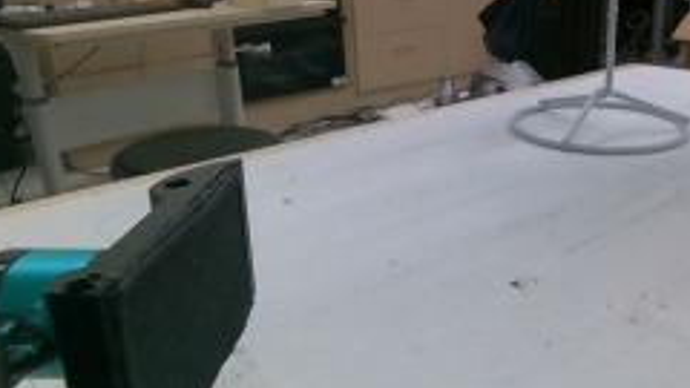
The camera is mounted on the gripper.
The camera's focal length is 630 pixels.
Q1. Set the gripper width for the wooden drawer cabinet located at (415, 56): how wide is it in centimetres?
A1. 25.7 centimetres

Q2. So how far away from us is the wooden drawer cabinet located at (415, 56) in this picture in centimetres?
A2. 316.8 centimetres

